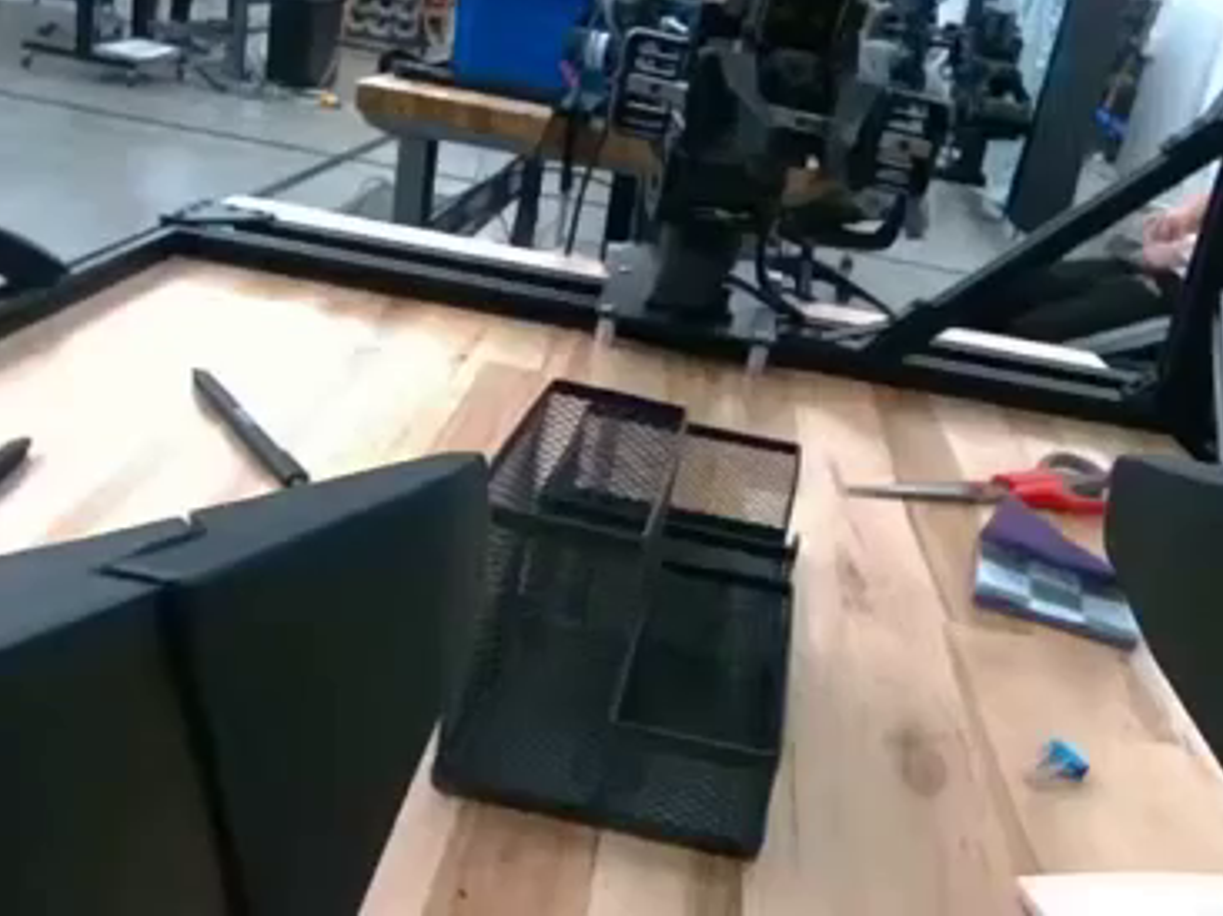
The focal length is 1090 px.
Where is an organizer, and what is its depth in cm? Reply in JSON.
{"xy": [616, 717], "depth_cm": 31.8}
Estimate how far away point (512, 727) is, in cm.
32.1
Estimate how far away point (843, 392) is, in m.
0.74
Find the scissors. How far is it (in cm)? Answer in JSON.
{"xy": [1060, 486], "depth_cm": 62.1}
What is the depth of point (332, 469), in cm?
50.8
